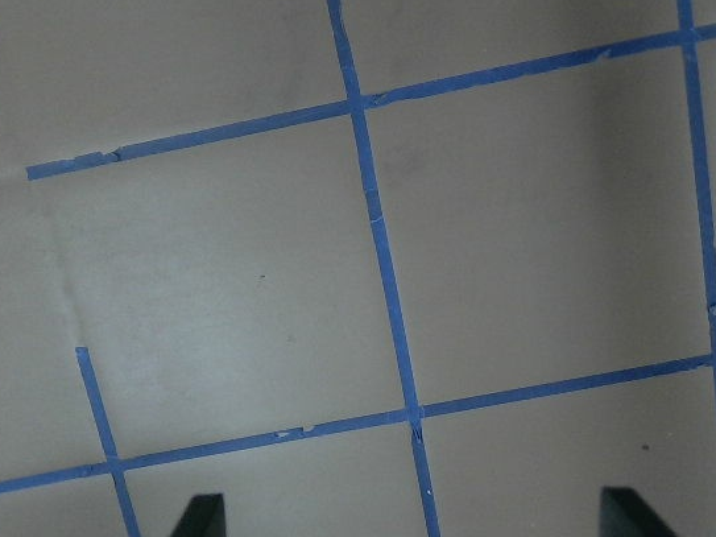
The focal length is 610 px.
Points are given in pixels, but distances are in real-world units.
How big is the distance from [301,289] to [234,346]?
70mm

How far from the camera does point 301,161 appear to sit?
450 mm

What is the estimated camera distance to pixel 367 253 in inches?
18.12

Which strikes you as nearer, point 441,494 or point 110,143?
point 110,143

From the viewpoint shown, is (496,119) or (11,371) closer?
(496,119)

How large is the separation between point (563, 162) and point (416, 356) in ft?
0.597

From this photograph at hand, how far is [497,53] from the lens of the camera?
43.3 cm

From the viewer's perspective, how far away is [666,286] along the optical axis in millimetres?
456

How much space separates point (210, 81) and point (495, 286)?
258mm

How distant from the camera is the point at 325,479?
492 mm

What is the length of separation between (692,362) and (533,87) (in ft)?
0.799

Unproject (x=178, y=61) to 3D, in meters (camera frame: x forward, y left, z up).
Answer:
(0.442, 0.128, 0.148)

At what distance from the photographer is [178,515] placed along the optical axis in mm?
502

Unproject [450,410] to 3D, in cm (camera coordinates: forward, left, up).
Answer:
(47.9, -7.3, -11.3)

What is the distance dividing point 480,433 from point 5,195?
407 millimetres

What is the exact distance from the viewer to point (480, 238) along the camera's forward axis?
0.455m

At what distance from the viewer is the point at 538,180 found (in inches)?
17.58

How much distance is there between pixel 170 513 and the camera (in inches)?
19.75

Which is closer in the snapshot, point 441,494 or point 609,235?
point 609,235

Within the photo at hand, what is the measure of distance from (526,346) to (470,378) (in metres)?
0.050

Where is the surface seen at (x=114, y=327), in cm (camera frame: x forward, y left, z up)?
(47.7, 19.0, -4.6)
